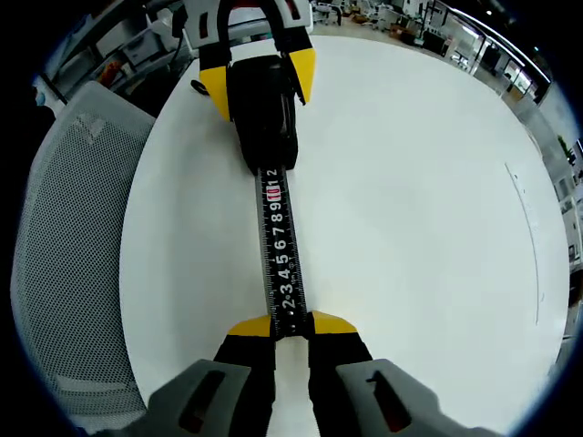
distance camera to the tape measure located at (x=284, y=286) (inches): 5
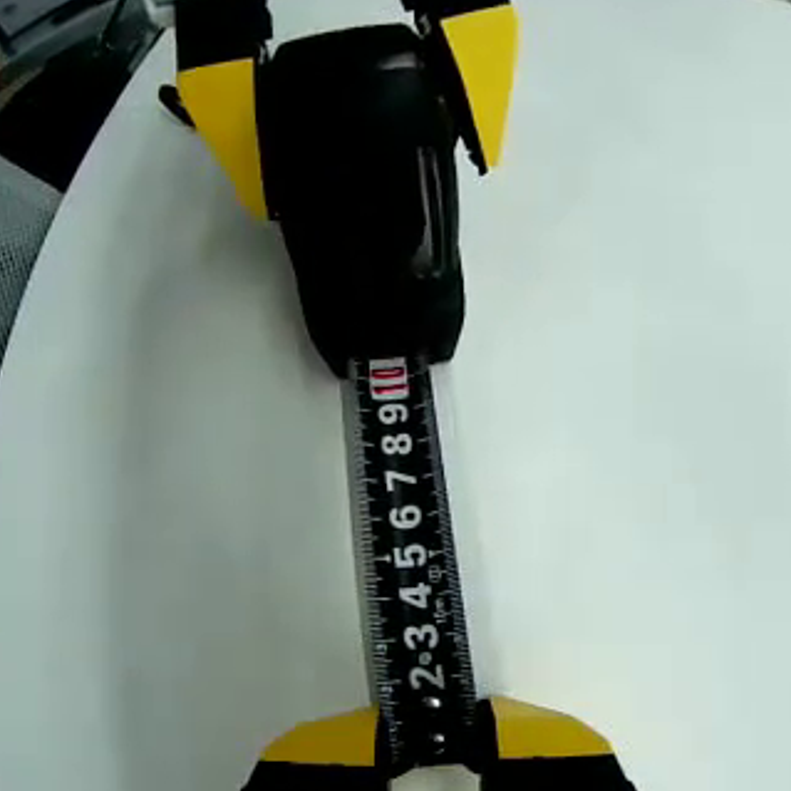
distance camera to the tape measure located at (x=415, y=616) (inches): 5
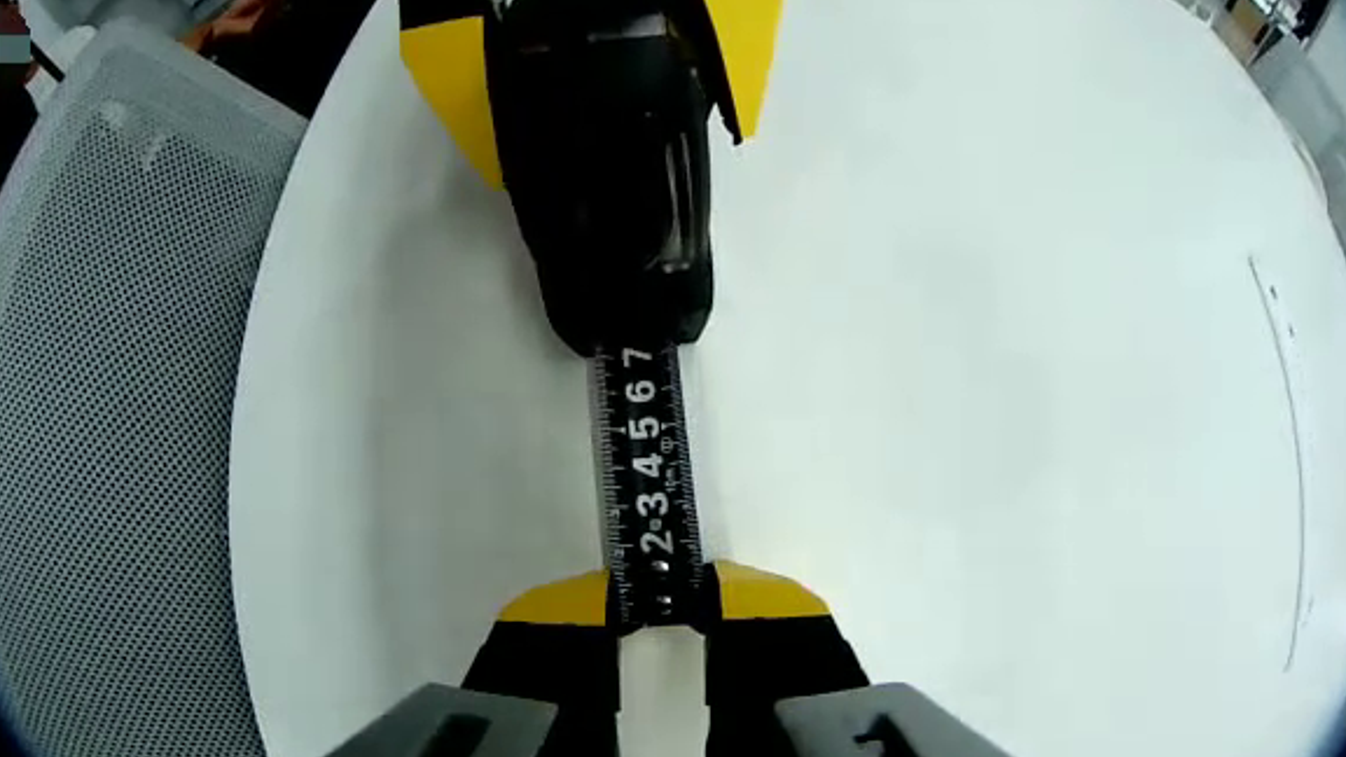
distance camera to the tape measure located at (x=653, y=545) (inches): 5
